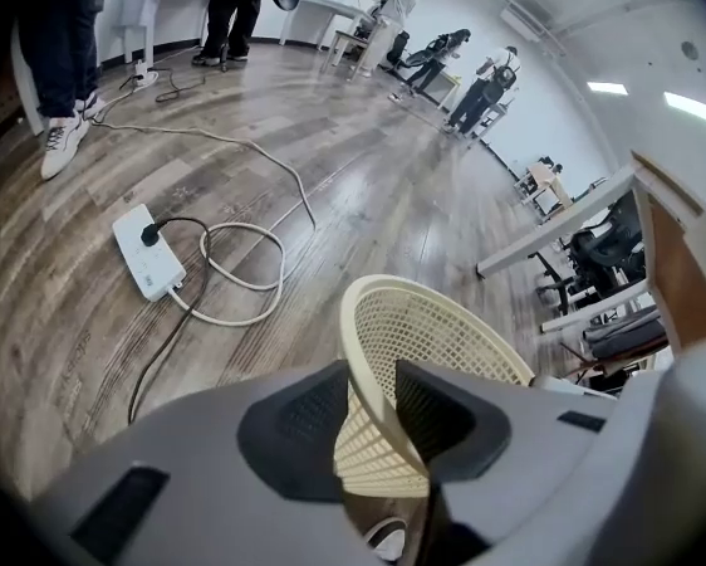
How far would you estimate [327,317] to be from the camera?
0.395m

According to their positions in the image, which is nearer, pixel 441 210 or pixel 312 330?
pixel 312 330

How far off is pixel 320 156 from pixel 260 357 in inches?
25.42

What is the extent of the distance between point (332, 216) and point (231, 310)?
1.105ft

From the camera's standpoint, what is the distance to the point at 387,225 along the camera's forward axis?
579mm

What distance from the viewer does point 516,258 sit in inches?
21.79

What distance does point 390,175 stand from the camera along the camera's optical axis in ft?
2.366

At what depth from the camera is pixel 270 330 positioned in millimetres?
342

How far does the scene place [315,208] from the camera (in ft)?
1.618

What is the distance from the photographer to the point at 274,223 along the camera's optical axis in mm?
426

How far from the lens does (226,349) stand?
0.981 ft

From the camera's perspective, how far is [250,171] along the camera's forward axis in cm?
45.2

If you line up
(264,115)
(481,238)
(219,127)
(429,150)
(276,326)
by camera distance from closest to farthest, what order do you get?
(276,326) < (219,127) < (264,115) < (481,238) < (429,150)

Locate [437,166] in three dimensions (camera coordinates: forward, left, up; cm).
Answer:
(103.3, -54.5, 75.9)

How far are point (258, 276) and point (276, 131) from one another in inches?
22.82

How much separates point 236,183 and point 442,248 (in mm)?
699

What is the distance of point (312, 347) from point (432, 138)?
6.167 ft

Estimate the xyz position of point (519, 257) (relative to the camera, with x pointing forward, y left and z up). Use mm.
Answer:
(544, -609, 86)

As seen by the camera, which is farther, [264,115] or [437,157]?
[437,157]

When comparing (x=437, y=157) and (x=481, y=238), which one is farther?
(x=437, y=157)

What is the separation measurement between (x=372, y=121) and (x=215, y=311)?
1276mm

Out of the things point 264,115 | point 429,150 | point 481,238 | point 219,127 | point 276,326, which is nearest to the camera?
point 276,326

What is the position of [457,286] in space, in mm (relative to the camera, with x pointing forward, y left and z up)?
(607, -367, -15)
